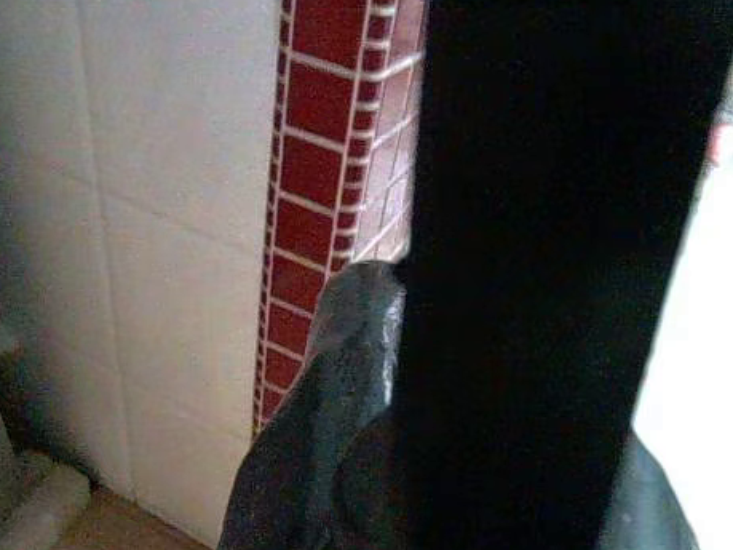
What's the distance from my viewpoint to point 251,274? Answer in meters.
about 0.542 m
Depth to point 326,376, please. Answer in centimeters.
about 7.2 cm
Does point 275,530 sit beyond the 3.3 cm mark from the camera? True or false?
true
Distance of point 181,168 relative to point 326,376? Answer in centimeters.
about 48.4 cm
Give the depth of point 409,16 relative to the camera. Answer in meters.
about 0.436 m
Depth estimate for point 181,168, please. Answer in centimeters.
about 52.5 cm
